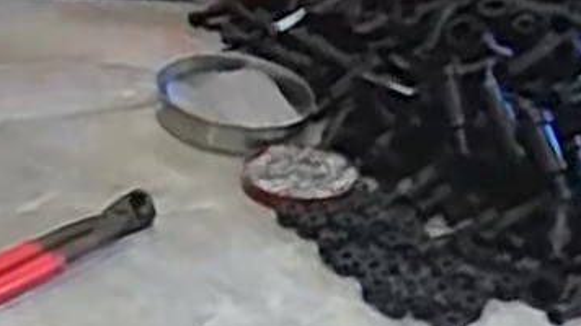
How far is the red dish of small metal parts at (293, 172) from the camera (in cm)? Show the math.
Edge pixels: (241, 183), (359, 172)
Real size ≈ 8.3 cm
Size in the image = √((359 − 241)² + (183 − 172)²) = 119 px
Focal length ≈ 1240 px
Distance = focal length × real size ÷ size in the image = 1240 × 8.3 ÷ 119 = 86.5 cm
